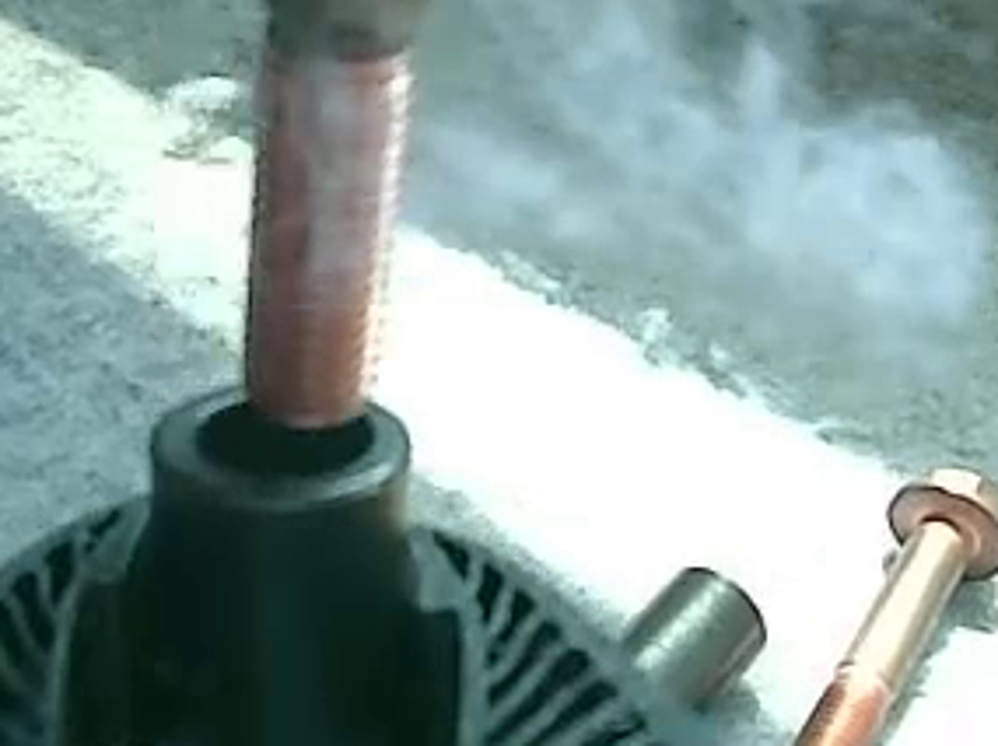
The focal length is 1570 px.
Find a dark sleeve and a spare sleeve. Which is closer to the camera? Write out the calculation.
Dark sleeve: pixel (278, 688), depth ≈ 11.0 cm
Spare sleeve: pixel (691, 635), depth ≈ 23.4 cm
Comparison: 11.0 < 23.4
Closer to the camera: dark sleeve
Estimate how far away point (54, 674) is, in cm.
10.2
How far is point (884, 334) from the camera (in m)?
0.316
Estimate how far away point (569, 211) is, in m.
0.345
